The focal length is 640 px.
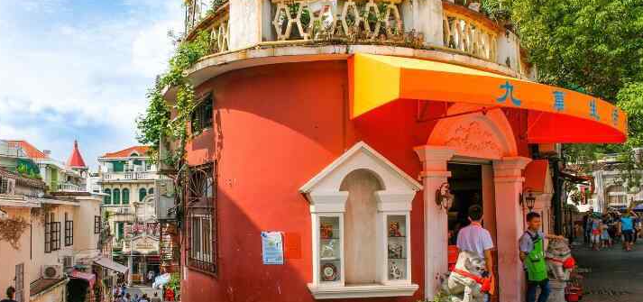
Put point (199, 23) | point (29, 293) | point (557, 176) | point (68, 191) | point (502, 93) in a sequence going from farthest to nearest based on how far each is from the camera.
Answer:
point (68, 191) → point (29, 293) → point (557, 176) → point (199, 23) → point (502, 93)

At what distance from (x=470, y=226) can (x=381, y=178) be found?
1.34 m

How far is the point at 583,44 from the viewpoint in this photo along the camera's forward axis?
16252 millimetres

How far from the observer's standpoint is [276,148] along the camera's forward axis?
8.35 metres

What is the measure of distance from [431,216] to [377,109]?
1616mm

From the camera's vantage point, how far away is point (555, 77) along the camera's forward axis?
1765cm

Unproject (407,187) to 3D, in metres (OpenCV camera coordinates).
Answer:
(1.11, 0.47, 8.34)

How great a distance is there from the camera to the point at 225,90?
8.93 m

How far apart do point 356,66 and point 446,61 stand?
1.48 m

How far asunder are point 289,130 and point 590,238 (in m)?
22.0

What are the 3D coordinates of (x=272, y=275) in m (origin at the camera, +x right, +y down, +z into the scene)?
(-0.63, 1.60, 8.22)

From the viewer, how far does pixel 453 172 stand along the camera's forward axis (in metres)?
13.2

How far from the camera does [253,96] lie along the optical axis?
854 centimetres

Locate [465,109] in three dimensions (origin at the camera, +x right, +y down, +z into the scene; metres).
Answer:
(2.04, -0.59, 9.08)

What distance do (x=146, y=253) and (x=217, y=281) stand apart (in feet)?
187

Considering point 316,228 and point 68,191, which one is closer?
point 316,228

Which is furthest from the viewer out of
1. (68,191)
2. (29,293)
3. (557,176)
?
(68,191)

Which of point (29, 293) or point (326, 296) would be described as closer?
point (326, 296)

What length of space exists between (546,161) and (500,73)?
8.31 ft

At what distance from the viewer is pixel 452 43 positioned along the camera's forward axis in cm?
907

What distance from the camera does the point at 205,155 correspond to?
968cm

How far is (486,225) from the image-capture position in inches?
417

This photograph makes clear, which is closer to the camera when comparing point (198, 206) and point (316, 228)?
point (316, 228)
